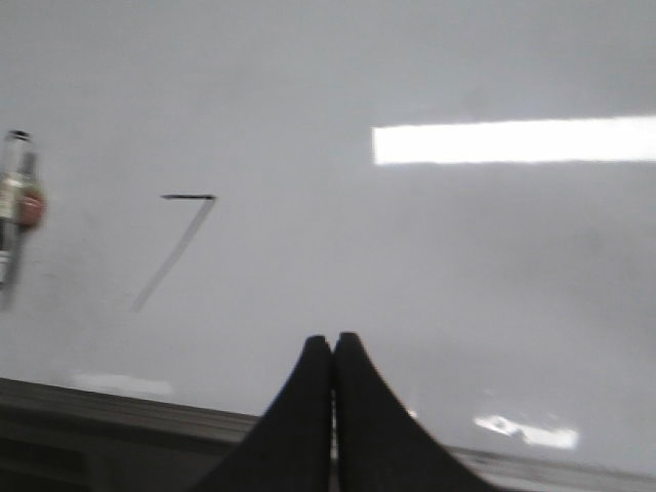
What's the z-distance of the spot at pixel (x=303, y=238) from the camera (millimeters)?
Around 351 mm.
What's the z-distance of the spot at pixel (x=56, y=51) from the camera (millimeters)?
Around 467 mm.
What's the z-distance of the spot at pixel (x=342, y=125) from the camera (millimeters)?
Around 370 mm.
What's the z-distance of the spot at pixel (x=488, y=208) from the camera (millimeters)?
Around 326 mm.
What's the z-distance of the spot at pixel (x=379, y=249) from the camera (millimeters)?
Around 335 mm.
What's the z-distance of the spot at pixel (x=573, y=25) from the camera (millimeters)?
Around 350 mm.
